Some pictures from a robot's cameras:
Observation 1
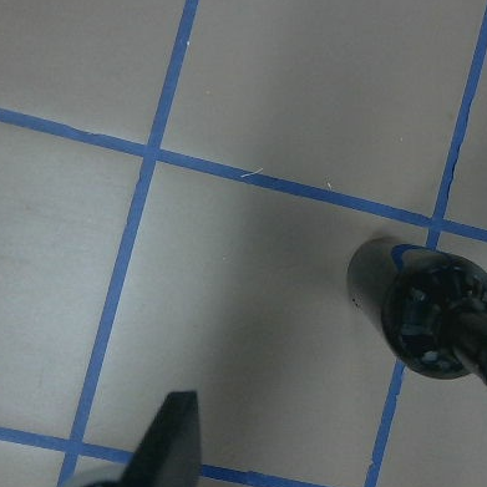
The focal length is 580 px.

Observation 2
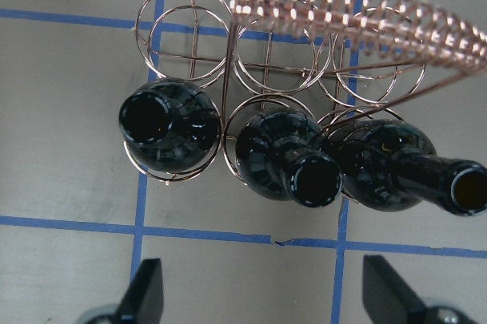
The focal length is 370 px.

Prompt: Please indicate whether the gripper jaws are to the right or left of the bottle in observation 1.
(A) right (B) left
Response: B

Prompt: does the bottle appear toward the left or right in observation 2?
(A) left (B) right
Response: A

